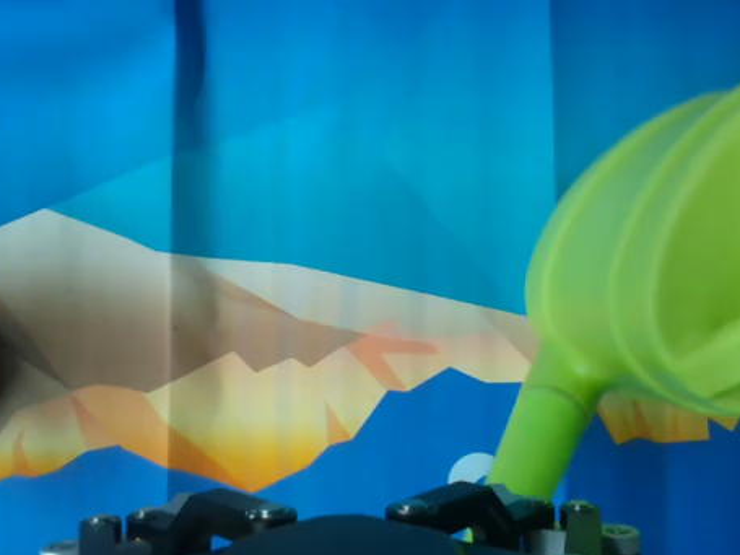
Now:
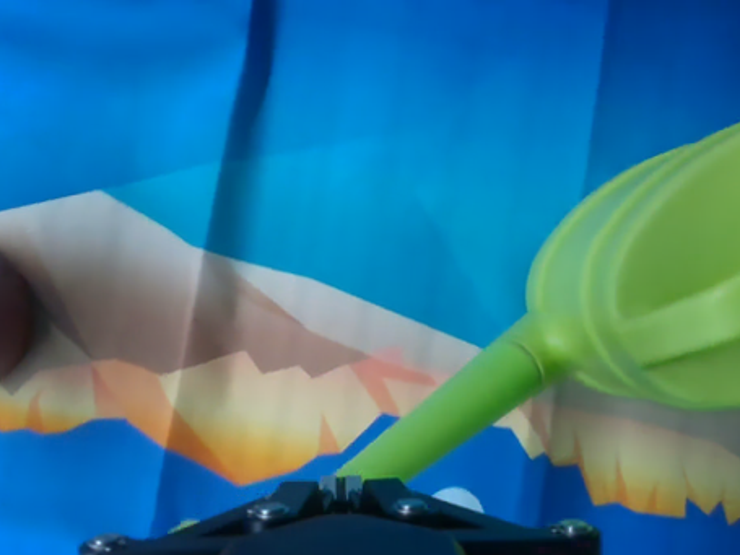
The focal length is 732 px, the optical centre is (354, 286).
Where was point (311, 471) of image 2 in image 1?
[324, 463]
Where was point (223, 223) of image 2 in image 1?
[186, 221]
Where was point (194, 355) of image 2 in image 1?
[180, 366]
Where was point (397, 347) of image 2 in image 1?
[391, 319]
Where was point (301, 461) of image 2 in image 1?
[312, 455]
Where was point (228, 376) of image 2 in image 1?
[220, 381]
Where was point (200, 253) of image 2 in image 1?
[167, 257]
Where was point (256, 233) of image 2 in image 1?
[222, 226]
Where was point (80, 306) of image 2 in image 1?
[48, 336]
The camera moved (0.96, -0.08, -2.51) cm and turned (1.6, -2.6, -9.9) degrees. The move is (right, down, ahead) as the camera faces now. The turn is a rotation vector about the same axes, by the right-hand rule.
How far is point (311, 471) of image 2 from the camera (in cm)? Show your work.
In image 1: (324, 463)
Lens distortion: small
Without the rotation = (324, 463) rotated by (-1.6, 2.6, 9.9) degrees = (325, 479)
Shift in x = 325 − 311 = 14 px
Pixels from centre = 325 − 354 = -29 px
Depth = (focal length × move right − pixels from centre × move ahead) ÷ shift = (732 × 0.96 − (-29) × (-2.51)) ÷ 14 = (702.72 − 72.79) ÷ 14 = 629.93 ÷ 14 = 45.0 cm
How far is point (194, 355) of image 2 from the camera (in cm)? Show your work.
In image 1: (180, 366)
Lens distortion: small
Without the rotation = (180, 366) rotated by (-1.6, 2.6, 9.9) degrees = (201, 358)
Shift in x = 201 − 194 = 7 px, too small to triangulate
Estimated depth ≈ 45.4 cm
